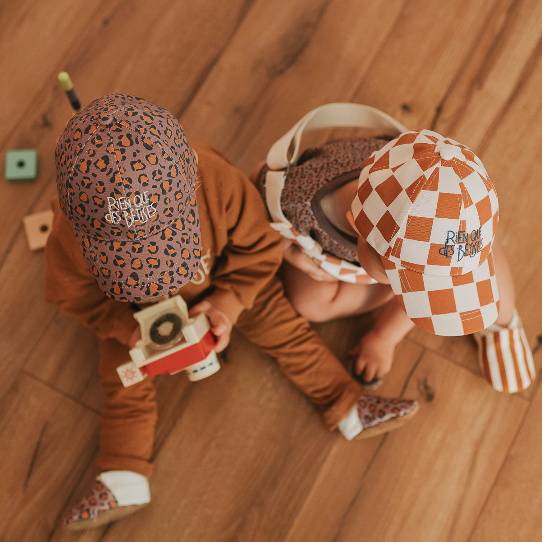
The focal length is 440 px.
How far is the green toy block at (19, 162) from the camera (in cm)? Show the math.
Opposite edges: (4, 164), (37, 164)
Real size ~ 6.7 cm
Apparent size = 37 - 4 = 33 px
Depth = focal length * real size / apparent size = 440 * 6.7 / 33 = 89.3 cm
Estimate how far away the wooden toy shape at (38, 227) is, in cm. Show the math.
Opposite edges: (38, 212), (38, 249)
Real size ~ 7.6 cm
Apparent size = 249 - 212 = 37 px
Depth = focal length * real size / apparent size = 440 * 7.6 / 37 = 90.4 cm
